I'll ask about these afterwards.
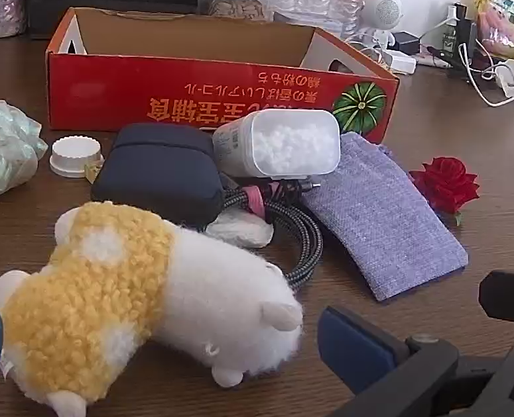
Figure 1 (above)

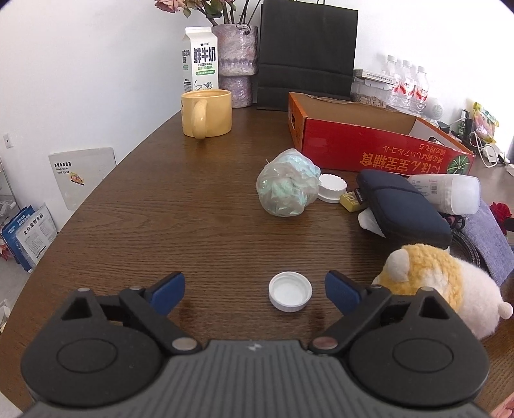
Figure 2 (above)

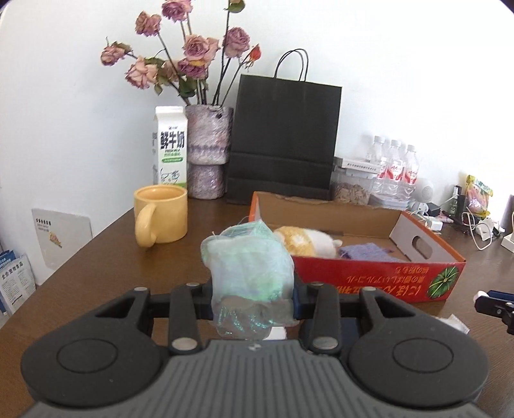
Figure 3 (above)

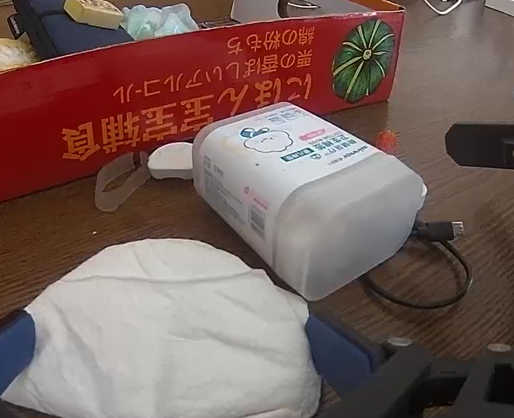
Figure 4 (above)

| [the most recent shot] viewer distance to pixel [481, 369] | 8.7cm |
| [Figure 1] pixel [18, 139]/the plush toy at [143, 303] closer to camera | The plush toy at [143, 303] |
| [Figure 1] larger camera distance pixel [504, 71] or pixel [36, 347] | Pixel [504, 71] |
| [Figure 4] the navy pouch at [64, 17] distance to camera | 23.7cm |
